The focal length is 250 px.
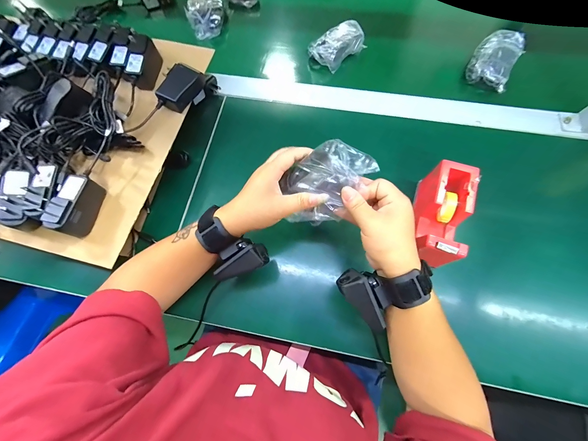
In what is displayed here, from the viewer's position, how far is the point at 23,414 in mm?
156

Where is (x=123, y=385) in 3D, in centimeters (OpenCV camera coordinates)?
(-14.2, 13.7, 20.8)

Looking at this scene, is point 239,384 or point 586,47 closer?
point 239,384

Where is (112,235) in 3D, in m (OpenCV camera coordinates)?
(-0.245, 0.020, 0.338)

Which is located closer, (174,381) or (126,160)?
(174,381)

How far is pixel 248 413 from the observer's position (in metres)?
0.23

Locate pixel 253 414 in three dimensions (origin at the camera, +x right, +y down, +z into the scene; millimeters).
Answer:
(-37, 178, 231)

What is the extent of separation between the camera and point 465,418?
0.847 feet

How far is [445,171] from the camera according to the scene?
0.33 m

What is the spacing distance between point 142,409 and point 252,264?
0.513 feet

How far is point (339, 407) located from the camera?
265 millimetres

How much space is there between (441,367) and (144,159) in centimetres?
46.4

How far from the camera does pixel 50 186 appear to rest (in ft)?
1.02

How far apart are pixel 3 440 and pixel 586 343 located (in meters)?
0.84

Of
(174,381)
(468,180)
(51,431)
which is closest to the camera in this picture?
(51,431)

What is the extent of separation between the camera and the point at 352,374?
0.44 meters

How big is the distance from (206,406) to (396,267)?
0.705 feet

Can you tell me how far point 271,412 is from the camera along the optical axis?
23.8 centimetres

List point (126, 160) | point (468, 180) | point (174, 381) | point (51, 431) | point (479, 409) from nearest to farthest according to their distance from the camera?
point (51, 431) → point (174, 381) → point (479, 409) → point (468, 180) → point (126, 160)

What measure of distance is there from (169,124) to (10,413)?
1.178 feet

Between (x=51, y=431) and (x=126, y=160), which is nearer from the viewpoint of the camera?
(x=51, y=431)

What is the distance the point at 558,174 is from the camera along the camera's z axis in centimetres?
50.1

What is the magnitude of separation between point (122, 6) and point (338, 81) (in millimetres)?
537
